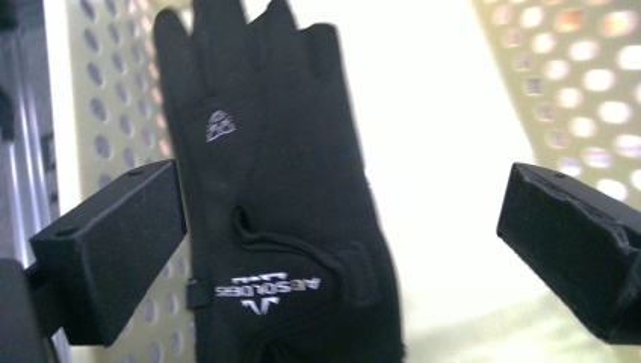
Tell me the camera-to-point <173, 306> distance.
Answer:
5.3 inches
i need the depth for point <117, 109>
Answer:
5.2 inches
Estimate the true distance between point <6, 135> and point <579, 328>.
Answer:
12.1 inches
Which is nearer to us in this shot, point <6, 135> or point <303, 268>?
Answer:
point <303, 268>
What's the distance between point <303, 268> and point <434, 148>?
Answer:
3.8 inches
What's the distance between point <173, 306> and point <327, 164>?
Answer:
3.5 inches
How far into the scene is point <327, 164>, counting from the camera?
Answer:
5.9 inches
